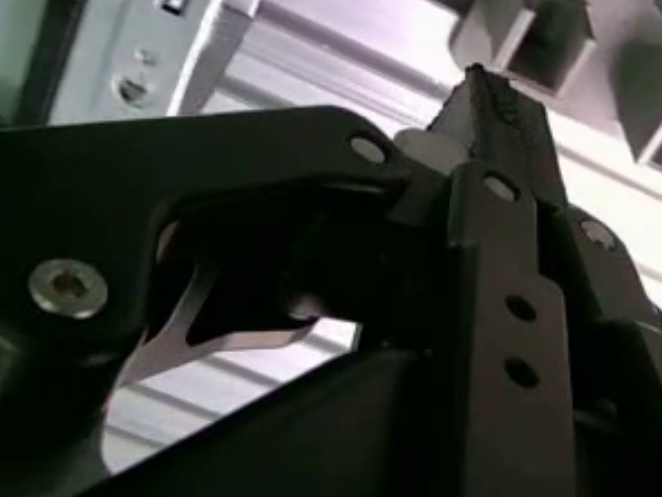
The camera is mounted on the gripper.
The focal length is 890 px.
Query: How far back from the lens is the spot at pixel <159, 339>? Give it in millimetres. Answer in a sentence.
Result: From the viewpoint of this photo, the spot at pixel <159, 339> is 105 mm away.
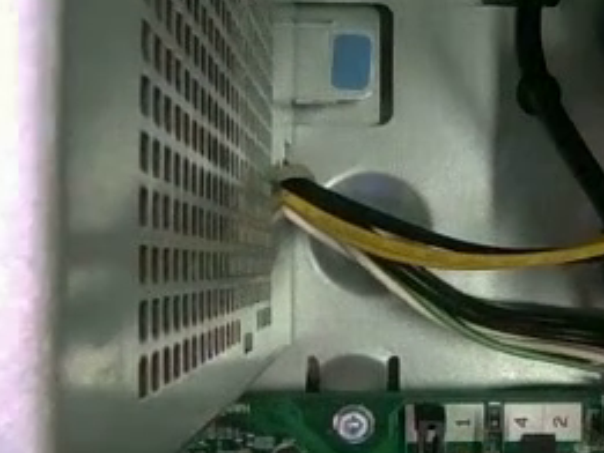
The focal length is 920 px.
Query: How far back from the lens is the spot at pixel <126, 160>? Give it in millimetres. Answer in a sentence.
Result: From the viewpoint of this photo, the spot at pixel <126, 160> is 65 mm away.
